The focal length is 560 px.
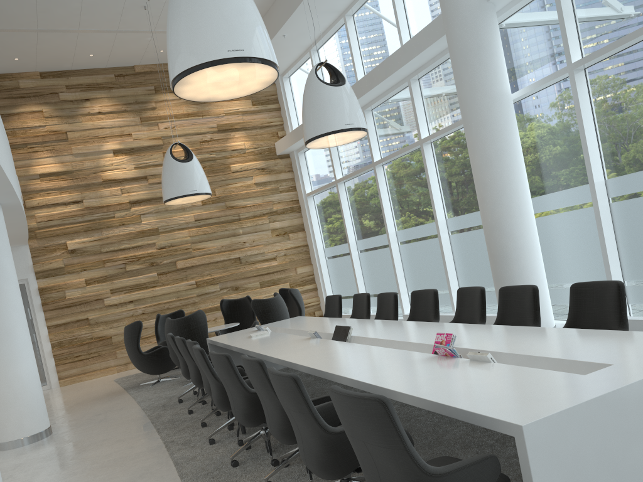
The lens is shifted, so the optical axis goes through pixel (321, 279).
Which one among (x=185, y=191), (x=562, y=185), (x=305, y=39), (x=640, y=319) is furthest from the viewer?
(x=305, y=39)

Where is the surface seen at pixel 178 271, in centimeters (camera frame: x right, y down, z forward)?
(-328, -19, 1280)

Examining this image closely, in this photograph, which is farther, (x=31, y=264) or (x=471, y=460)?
(x=31, y=264)

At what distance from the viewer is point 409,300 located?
10980 mm

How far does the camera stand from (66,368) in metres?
11.9

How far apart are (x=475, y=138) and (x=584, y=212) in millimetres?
1632

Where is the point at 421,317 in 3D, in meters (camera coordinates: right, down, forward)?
(1.15, 0.43, 6.41)

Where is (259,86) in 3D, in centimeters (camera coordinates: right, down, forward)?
(-53, -164, 473)

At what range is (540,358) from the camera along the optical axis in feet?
10.6

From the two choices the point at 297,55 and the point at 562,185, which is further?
the point at 297,55

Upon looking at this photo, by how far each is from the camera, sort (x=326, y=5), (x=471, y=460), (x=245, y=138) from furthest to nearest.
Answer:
1. (x=245, y=138)
2. (x=326, y=5)
3. (x=471, y=460)

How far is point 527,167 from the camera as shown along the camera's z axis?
7.64 m

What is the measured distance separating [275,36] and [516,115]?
574 cm

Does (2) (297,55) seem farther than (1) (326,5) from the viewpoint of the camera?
Yes

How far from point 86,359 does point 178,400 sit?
205 inches

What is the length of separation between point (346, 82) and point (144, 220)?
6.93 meters

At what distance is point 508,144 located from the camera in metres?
6.99

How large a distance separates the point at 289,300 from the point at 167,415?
437cm

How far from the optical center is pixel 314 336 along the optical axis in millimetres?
5946

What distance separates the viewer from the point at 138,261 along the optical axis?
40.9 ft

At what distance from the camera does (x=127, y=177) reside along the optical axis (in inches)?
490

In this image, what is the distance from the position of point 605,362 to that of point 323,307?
1108 centimetres

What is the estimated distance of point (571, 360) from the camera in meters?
3.03
